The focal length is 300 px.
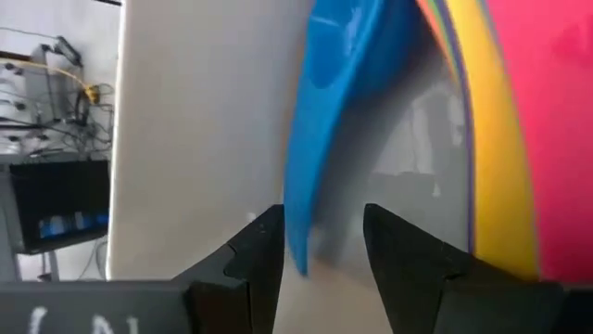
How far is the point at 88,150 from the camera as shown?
1916mm

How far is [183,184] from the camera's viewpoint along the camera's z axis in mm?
125

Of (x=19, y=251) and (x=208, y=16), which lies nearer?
(x=208, y=16)

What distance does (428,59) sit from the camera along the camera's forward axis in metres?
0.106

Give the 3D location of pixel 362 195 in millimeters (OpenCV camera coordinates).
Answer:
(26, 10, 122)

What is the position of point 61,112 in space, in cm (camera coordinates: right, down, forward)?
(-158.4, -38.0, 198.1)

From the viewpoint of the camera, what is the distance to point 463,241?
102mm

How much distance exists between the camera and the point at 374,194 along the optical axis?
11.9 centimetres

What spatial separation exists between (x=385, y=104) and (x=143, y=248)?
10.9 cm

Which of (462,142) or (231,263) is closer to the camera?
(231,263)

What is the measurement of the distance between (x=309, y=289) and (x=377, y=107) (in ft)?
0.278

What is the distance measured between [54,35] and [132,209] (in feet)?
8.991

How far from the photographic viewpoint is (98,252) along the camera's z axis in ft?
6.526

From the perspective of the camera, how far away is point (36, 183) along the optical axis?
5.113 feet

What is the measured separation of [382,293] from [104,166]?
212.8 cm

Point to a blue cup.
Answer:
(324,111)

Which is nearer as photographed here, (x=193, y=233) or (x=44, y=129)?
(x=193, y=233)

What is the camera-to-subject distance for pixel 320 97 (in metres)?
0.110
